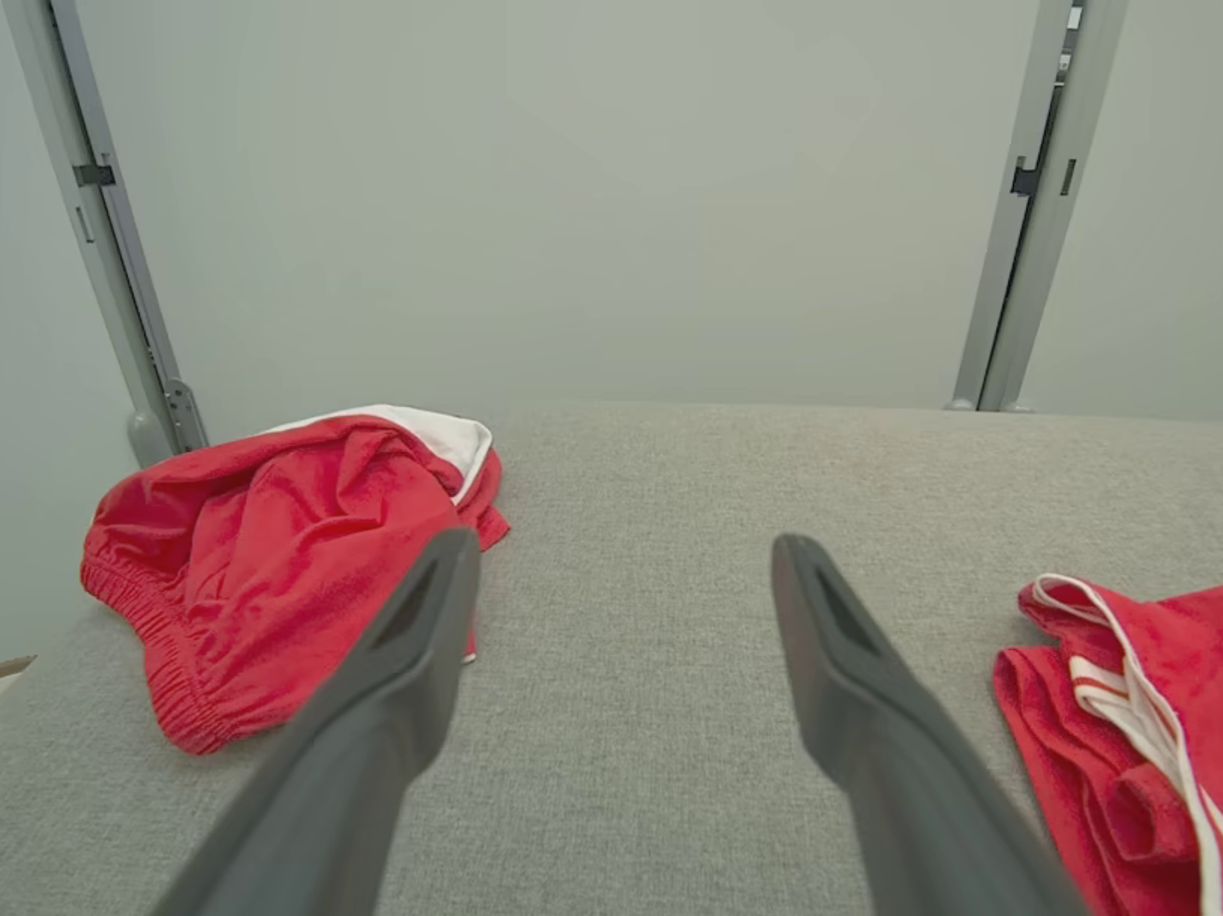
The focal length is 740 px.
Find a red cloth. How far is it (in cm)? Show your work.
Location: (212, 575)
Edges: (141, 636), (487, 446)
Size in the image = √((487 - 141)² + (636 - 446)²) = 395 px
True size ≈ 17.6 cm
Depth = focal length × true size / size in the image = 740 × 17.6 / 395 = 33.0 cm
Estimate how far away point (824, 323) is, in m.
0.833
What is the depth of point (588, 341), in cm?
86.6
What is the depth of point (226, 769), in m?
0.253
